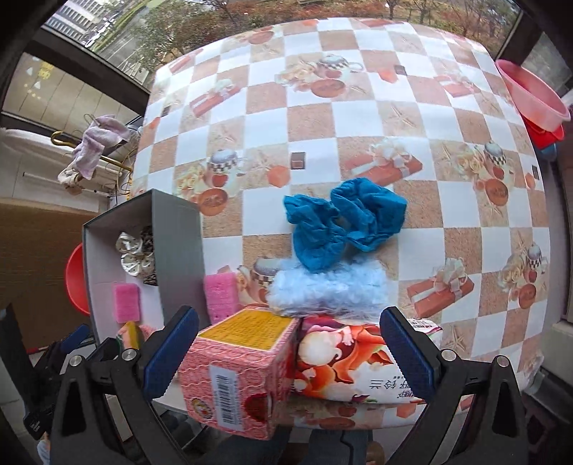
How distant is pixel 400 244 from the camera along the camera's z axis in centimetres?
24.5

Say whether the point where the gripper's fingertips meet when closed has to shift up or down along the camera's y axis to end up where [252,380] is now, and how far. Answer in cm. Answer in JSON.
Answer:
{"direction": "down", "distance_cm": 5.3}

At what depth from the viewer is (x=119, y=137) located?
63.5 cm

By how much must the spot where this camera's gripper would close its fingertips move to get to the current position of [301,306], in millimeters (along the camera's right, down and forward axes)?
(12, 28, 95)

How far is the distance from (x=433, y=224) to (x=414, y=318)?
0.396 ft

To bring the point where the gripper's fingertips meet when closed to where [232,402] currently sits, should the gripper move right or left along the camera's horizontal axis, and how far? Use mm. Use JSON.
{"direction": "left", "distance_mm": 42}

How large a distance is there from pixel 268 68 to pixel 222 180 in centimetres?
22.1

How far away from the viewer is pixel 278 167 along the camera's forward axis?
28.4 cm

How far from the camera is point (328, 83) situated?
269 millimetres

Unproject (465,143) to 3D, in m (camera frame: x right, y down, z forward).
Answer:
(0.261, -0.150, 0.221)

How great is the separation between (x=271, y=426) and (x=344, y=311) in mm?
137

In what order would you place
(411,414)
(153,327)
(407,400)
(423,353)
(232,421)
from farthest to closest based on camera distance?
(153,327) > (411,414) > (407,400) > (232,421) > (423,353)

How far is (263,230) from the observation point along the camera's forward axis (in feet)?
0.935

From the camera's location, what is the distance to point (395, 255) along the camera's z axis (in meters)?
0.246

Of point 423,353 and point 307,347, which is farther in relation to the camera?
point 307,347

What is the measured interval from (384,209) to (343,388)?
0.192 meters

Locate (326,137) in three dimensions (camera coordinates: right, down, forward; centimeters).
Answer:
(5.1, -14.4, 27.0)

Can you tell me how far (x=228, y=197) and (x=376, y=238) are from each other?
20.2 cm

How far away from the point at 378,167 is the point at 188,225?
10.36 inches

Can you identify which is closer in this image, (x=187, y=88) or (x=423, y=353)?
(x=423, y=353)

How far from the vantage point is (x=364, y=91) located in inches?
10.12

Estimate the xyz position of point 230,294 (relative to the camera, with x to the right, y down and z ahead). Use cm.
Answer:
(-7.5, 6.4, 27.1)

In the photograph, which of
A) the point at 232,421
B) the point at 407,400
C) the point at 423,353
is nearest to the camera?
the point at 423,353

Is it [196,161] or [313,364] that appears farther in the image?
[196,161]

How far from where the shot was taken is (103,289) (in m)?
0.282

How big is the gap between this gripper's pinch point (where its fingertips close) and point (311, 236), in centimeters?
10.4

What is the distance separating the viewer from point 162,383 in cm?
6.4
